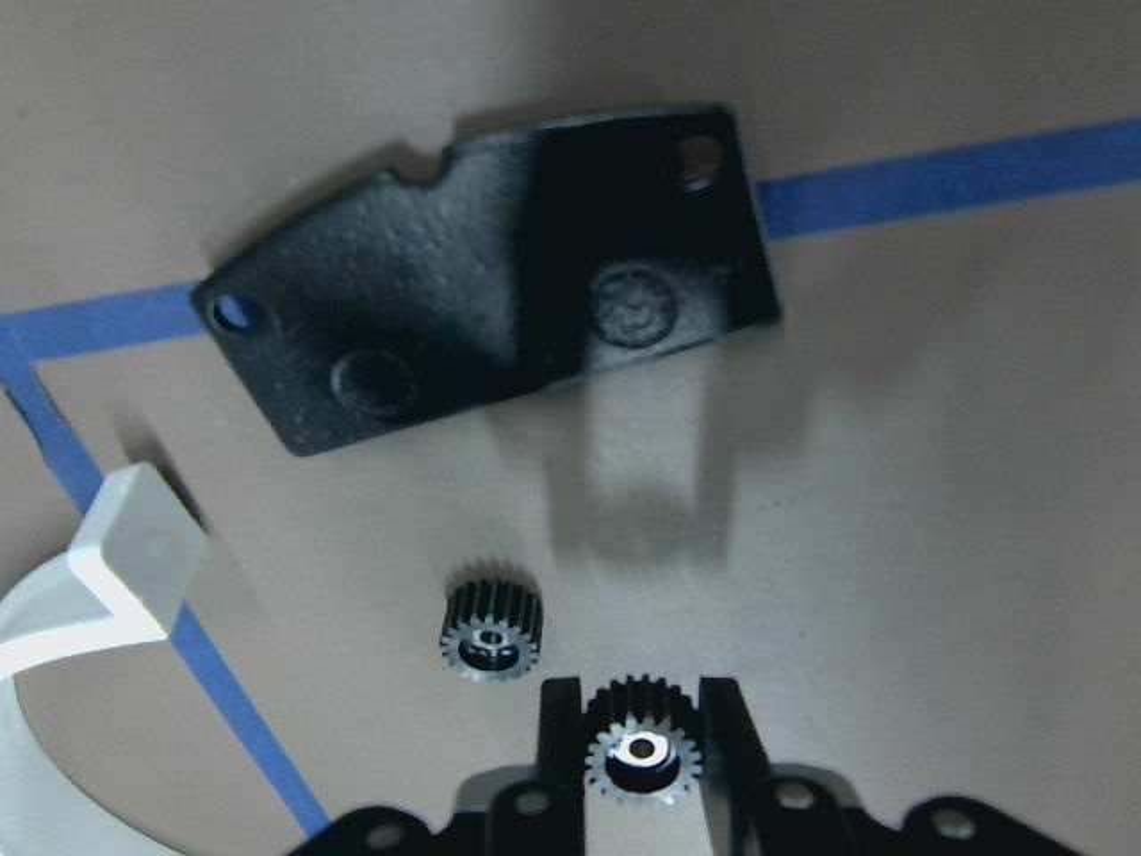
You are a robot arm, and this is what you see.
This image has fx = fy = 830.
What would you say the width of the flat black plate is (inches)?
The flat black plate: about 1.6 inches.

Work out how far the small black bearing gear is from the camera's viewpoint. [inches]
5.1 inches, roughly.

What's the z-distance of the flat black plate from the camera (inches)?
That's 5.0 inches.

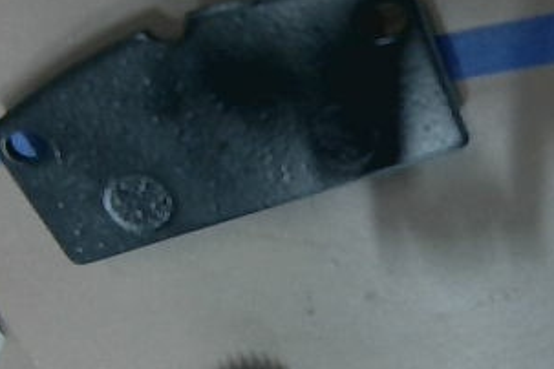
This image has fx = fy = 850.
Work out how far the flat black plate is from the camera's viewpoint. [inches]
6.3 inches, roughly.

